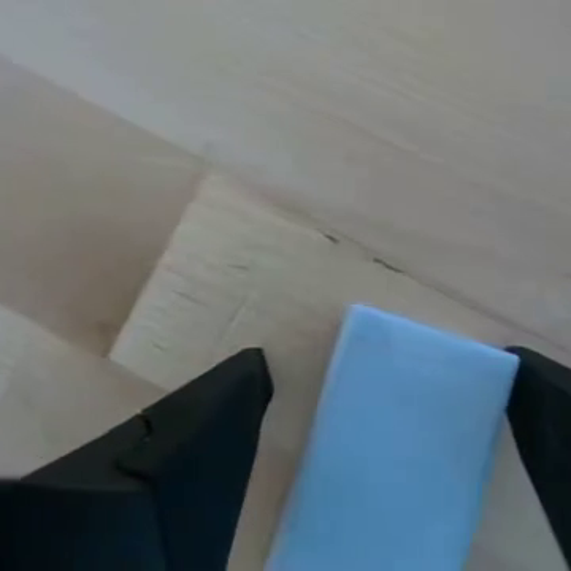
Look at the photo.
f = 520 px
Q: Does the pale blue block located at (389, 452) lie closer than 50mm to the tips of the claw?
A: yes
